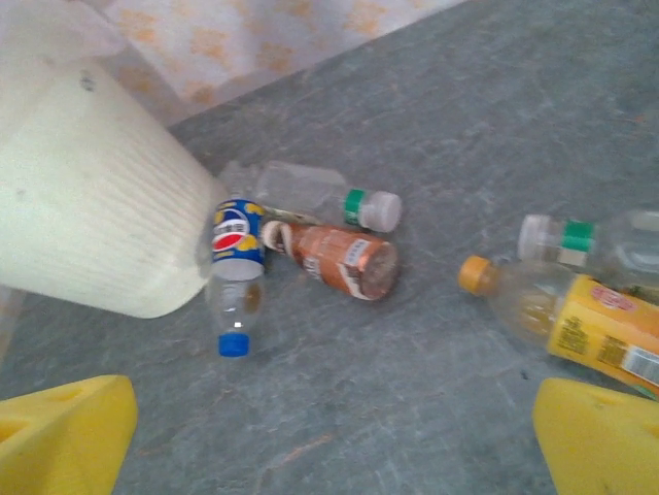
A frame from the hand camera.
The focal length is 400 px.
Ignoring sideways offset, the orange-capped yellow-label bottle at x=571, y=315 is ahead of the fingertips along the gripper's pointing direction by 153 mm.
Ignoring sideways offset, the bin at x=93, y=206 is ahead of the fingertips along the gripper's pointing direction by 266 mm.
Ignoring sideways offset, the blue-capped Pepsi bottle at x=234, y=270 is ahead of the fingertips along the gripper's pointing direction by 306 mm.
Ignoring sideways offset, the brown-labelled bottle at x=339, y=257 is ahead of the fingertips along the gripper's pointing direction by 257 mm.
